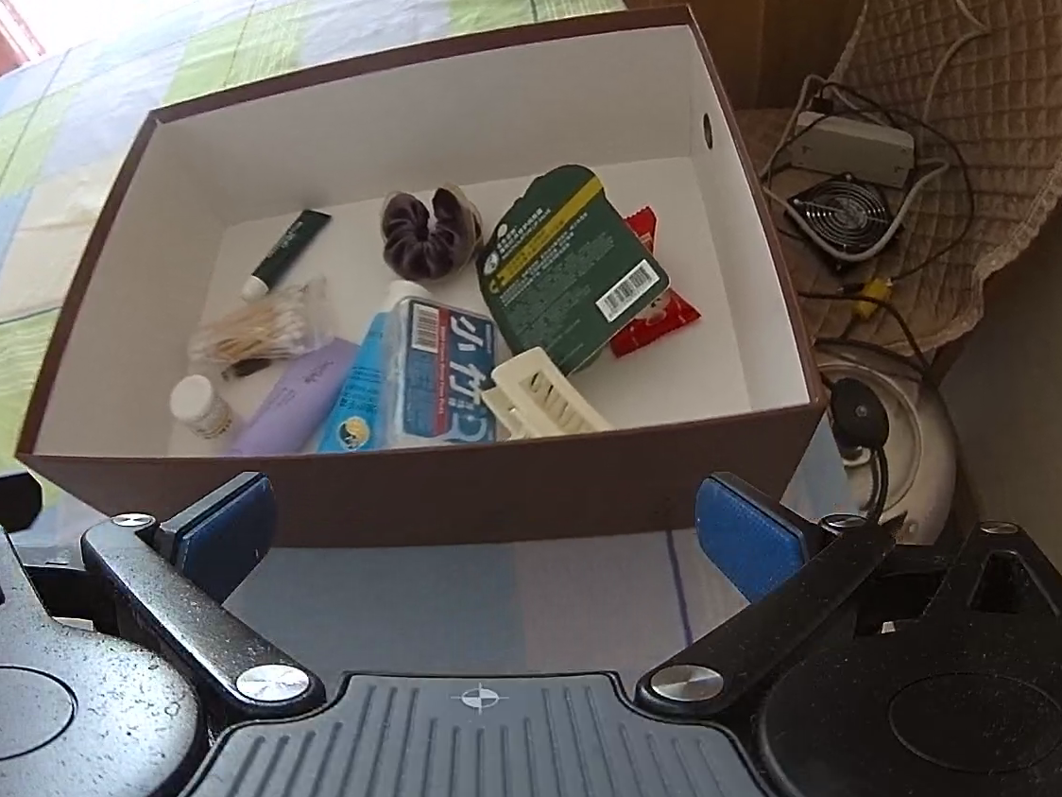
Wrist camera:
Could a parallel gripper set to 5 cm close around the green packet at pixel [567, 272]? Answer yes or no.
No
how far away is the purple tube from the camera in this shot
Roughly is fine.
About 38 cm
